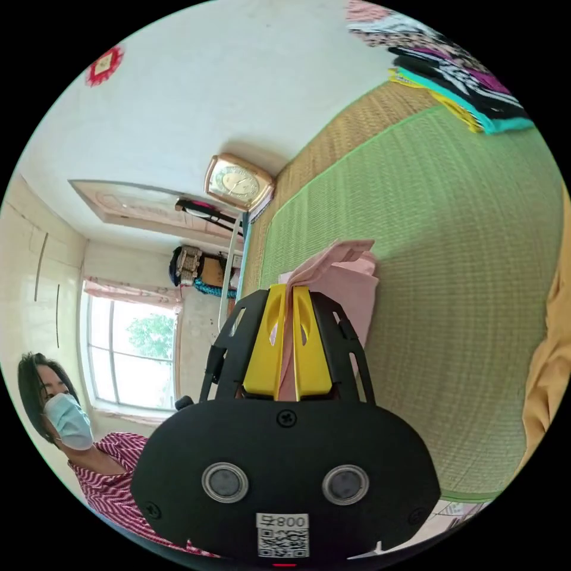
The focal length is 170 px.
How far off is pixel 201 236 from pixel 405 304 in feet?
7.41

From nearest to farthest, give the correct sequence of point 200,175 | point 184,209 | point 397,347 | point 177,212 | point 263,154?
point 397,347 → point 263,154 → point 200,175 → point 184,209 → point 177,212

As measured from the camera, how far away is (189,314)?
2.76m

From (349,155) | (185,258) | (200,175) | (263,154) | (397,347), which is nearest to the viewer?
(397,347)

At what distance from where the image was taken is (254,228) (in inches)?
40.68

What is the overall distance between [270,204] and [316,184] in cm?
41.3

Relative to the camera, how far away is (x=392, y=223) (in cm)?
27.9

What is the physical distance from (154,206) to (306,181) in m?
1.51

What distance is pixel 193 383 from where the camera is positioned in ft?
8.90

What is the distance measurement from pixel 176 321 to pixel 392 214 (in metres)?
3.35

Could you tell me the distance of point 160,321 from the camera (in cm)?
257.8

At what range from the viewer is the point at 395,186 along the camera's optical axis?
270 mm

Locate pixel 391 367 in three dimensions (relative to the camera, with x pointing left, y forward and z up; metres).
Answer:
(-0.181, 0.238, -0.134)

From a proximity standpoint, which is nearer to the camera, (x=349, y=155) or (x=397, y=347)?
(x=397, y=347)

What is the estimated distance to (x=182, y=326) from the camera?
8.845 feet

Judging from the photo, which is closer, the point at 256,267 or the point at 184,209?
the point at 256,267

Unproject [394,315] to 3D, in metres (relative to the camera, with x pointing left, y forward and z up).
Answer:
(-0.188, 0.256, -0.045)

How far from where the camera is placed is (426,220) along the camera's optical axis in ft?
0.72

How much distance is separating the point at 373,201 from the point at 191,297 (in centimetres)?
317.8

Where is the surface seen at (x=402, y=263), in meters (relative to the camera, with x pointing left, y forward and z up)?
(-0.208, 0.258, 0.048)

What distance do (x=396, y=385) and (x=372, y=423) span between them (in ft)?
0.87

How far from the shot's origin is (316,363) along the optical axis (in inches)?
2.71

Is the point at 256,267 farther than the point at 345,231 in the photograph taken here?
Yes
